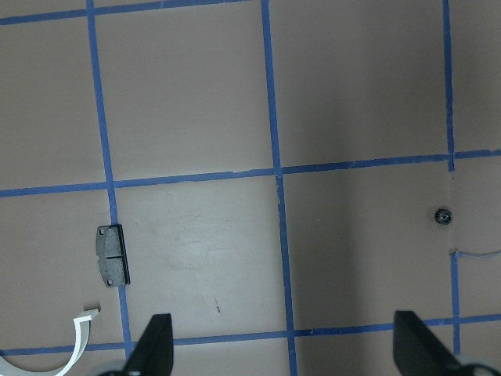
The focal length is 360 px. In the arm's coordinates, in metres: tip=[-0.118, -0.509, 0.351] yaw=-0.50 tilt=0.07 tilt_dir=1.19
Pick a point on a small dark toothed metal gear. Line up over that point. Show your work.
Small dark toothed metal gear: at (442, 215)
Where the gripper would land: (265, 219)
Offset right in the picture ≈ 0.249 m
Offset up in the picture ≈ 0.003 m
Picture right, in the arm's axes = (cos(yaw), sin(yaw)) = (cos(-0.50), sin(-0.50)) = (0.878, -0.479)
Picture up, in the arm's axes = (-sin(yaw), cos(yaw)) = (0.479, 0.878)
Move = offset right · picture right + offset up · picture up = 0.249 · (0.878, -0.479) + 0.003 · (0.479, 0.878) = (0.220, -0.117) m
Goal = tip + move = (-0.118, -0.509) + (0.220, -0.117) = (0.102, -0.626) m
Distance to move = √(0.220² + (-0.117)²) = 0.249 m
Already lined up (within 0.02 m)? 0.249 ≥ 0.02, so no
